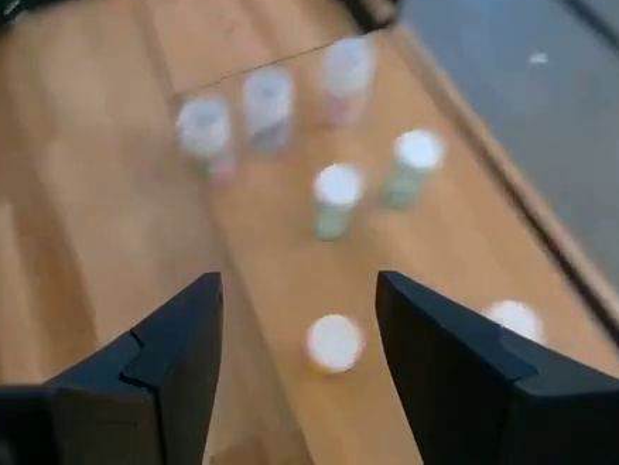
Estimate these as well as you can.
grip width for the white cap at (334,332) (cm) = 2.8
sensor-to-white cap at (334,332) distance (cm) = 23.1
